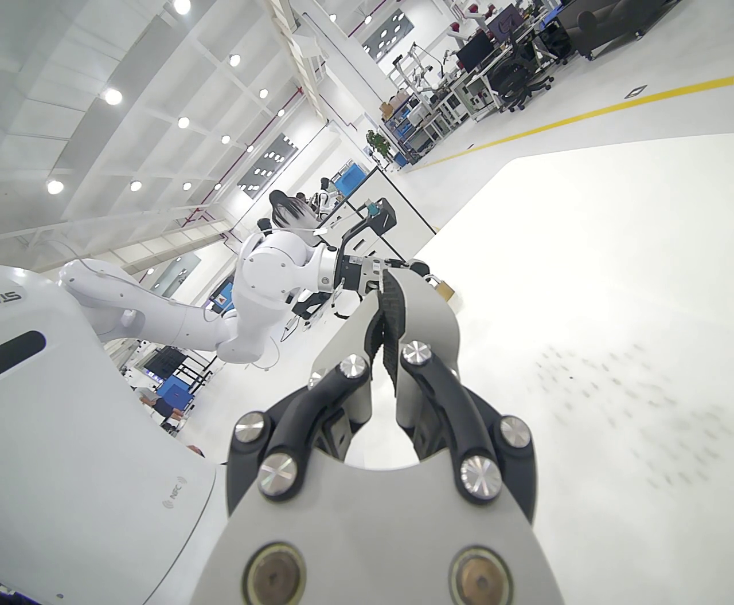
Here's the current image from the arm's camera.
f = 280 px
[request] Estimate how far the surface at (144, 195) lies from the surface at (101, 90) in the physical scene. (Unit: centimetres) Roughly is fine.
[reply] ~214 centimetres.
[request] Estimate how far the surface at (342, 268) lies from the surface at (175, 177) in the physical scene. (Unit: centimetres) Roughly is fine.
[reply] ~587 centimetres.
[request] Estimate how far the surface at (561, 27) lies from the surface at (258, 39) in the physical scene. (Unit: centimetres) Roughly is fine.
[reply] ~428 centimetres.
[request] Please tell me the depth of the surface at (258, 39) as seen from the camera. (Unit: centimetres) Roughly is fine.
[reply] ~394 centimetres.
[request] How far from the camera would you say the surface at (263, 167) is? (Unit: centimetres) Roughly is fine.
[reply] ~581 centimetres.
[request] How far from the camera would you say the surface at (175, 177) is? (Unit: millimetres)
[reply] ~4775 millimetres.
